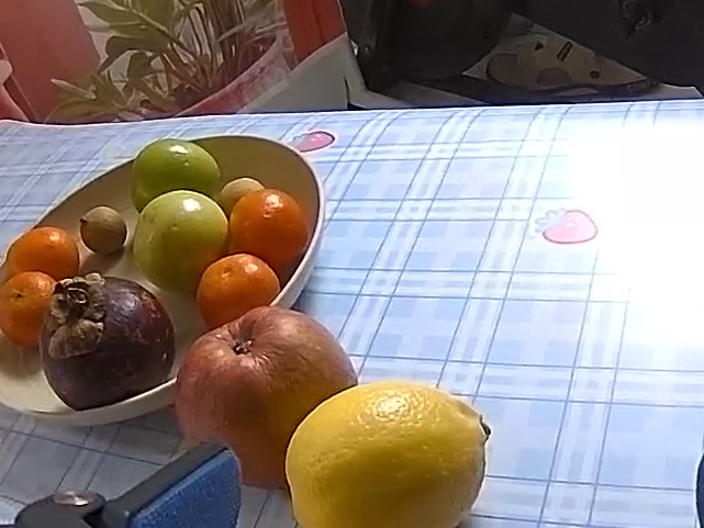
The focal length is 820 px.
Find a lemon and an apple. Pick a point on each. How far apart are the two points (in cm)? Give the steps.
Lemon: pixel (388, 460), depth ≈ 22.8 cm
Apple: pixel (180, 233), depth ≈ 34.9 cm
Gap in the image plane ≈ 12.4 cm
Depth gap = 34.9 − 22.8 = 12.1 cm
Straight-line distance = √(gap in the image plane² + depth gap²) = √(12.4² + 12.1²) = 17.3 cm
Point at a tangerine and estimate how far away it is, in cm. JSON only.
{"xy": [241, 282], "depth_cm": 33.5}
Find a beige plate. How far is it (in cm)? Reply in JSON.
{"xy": [9, 371], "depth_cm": 34.7}
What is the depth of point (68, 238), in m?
0.396
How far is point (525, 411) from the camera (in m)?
0.291
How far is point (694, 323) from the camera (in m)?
0.303
